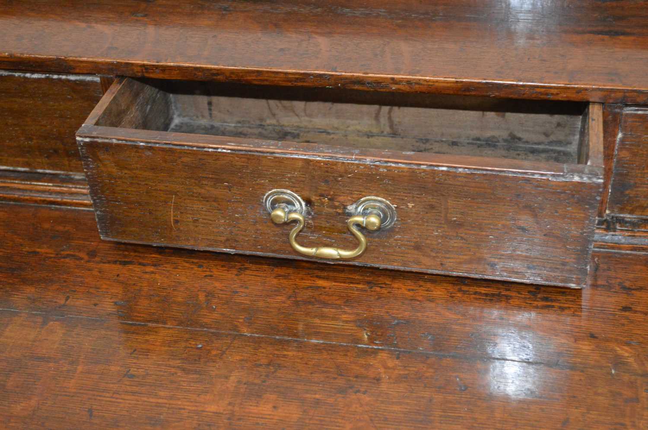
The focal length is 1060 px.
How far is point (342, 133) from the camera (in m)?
0.918
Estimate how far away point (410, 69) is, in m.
0.758
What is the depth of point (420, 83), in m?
0.751
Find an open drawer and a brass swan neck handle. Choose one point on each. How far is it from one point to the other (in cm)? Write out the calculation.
Open drawer: pixel (349, 175), depth ≈ 71.2 cm
Brass swan neck handle: pixel (358, 213), depth ≈ 72.8 cm
Difference across the image ≈ 2.6 cm
Depth difference = 72.8 - 71.2 = 1.6 cm
Total distance = √(difference across the image² + depth difference²) = √(2.6² + 1.6²) = 3.1 cm
